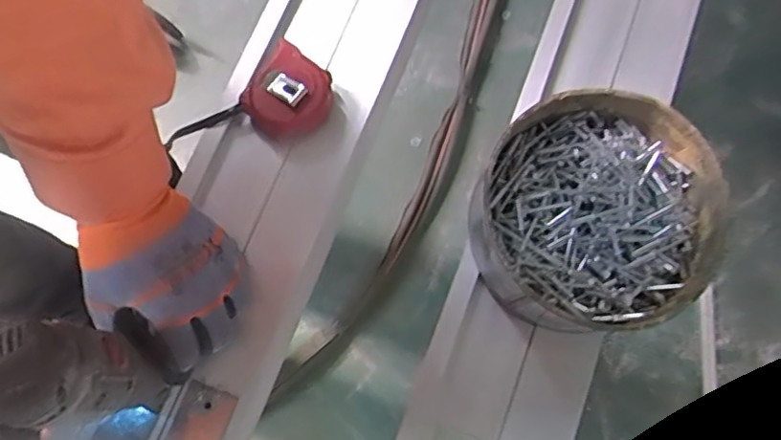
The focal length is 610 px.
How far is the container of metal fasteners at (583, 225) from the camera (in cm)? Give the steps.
Edges: (468, 211), (727, 211)
True size ≈ 18.8 cm
Size in pixels = 727 - 468 = 259 px
Depth = focal length · true size / size in pixels = 610 · 18.8 / 259 = 44.3 cm
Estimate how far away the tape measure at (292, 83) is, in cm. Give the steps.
Edges: (315, 62), (264, 135)
True size ≈ 7.4 cm
Size in pixels = √((315 - 264)² + (135 - 62)²) = 89 px
Depth = focal length · true size / size in pixels = 610 · 7.4 / 89 = 50.7 cm
